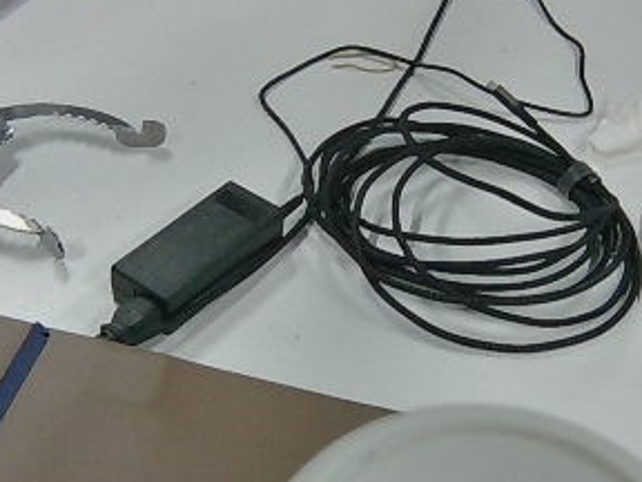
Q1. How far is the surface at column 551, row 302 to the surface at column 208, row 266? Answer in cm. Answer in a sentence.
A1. The distance separating the surface at column 551, row 302 and the surface at column 208, row 266 is roughly 21.2 centimetres.

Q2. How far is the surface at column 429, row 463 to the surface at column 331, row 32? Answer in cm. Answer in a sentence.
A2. The distance separating the surface at column 429, row 463 and the surface at column 331, row 32 is roughly 75.8 centimetres.

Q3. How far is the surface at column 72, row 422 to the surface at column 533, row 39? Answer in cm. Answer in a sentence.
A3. The distance separating the surface at column 72, row 422 and the surface at column 533, row 39 is roughly 57.0 centimetres.

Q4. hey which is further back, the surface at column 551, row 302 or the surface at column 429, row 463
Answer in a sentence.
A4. Seen from the camera, of the surface at column 551, row 302 and the surface at column 429, row 463 the further one is the surface at column 551, row 302.

